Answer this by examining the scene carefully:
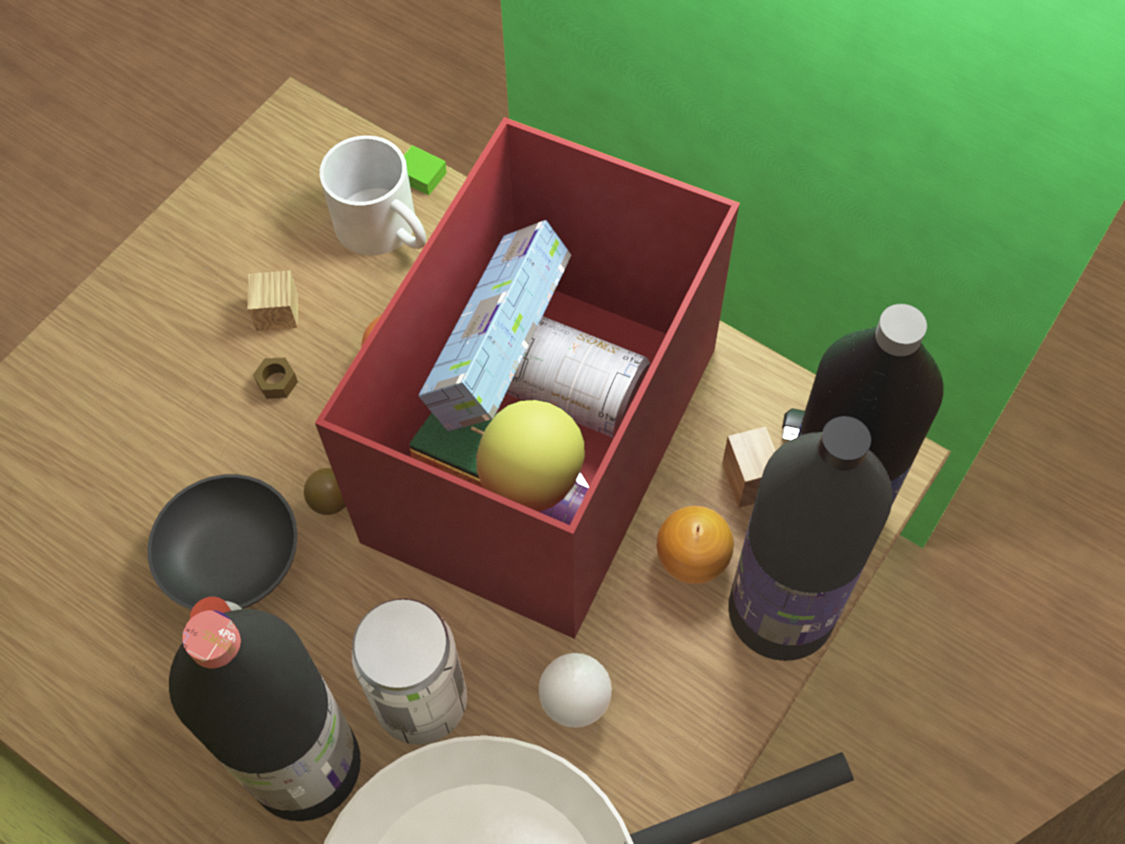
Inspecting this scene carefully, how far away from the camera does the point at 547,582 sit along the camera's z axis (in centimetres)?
103.0

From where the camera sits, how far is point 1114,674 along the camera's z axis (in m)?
2.053

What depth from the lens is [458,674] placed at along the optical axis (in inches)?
40.20

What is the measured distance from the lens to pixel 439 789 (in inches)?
41.60

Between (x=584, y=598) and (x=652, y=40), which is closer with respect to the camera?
(x=584, y=598)

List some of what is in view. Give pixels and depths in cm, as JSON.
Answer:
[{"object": "mug", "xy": [367, 181], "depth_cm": 131.4}, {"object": "bottle", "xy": [264, 712], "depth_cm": 84.2}]

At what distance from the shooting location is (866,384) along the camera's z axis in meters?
0.921

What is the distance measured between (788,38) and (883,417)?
2.189 feet

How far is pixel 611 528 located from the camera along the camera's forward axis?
3.527 feet

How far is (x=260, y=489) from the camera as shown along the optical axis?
1.158m

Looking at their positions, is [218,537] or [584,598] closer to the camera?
[584,598]

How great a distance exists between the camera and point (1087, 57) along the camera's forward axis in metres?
1.247

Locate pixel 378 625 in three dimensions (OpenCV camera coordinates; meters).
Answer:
(-0.131, 0.144, 0.977)

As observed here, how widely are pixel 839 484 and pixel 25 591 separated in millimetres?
687

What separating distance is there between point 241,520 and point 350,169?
0.352 metres

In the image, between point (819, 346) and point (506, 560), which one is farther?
point (819, 346)

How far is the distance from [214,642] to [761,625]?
44.2 cm

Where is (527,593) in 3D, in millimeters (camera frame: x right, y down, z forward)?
(-27, 133, 1073)
